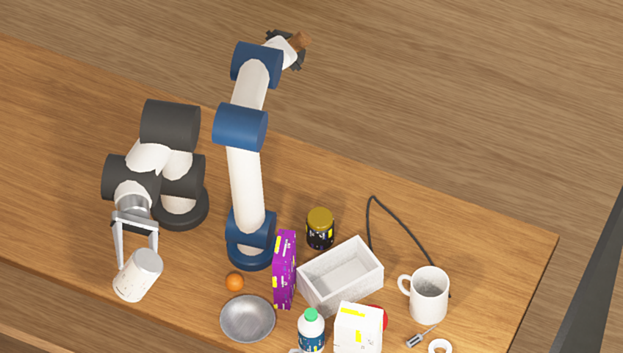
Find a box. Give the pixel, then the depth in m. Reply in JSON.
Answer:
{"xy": [358, 329], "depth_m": 4.425}

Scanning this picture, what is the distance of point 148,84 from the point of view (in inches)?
236.08

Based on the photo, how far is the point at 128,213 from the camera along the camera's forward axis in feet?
14.80

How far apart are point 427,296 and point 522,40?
1610 mm

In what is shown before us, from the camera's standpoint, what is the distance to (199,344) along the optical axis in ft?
18.00

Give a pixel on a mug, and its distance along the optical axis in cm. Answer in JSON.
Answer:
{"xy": [427, 294], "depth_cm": 467.3}

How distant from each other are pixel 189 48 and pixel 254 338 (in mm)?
1663

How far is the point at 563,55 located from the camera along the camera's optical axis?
6.05 metres

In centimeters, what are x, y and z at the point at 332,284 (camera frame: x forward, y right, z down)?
(469.2, 4.8, 24.8)

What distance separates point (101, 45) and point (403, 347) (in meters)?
1.87

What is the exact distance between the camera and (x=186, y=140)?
14.753 feet

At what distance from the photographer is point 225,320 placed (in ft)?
15.17

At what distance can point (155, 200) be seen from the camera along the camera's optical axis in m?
4.60

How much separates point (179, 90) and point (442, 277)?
5.310 feet

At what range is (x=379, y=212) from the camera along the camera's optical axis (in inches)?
189.31

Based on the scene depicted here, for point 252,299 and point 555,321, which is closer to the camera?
point 252,299

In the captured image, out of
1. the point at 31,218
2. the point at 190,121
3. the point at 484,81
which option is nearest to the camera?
the point at 190,121

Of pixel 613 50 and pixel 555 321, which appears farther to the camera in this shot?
pixel 613 50

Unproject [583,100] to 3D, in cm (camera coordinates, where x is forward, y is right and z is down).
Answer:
(594.9, 79.7, -22.3)
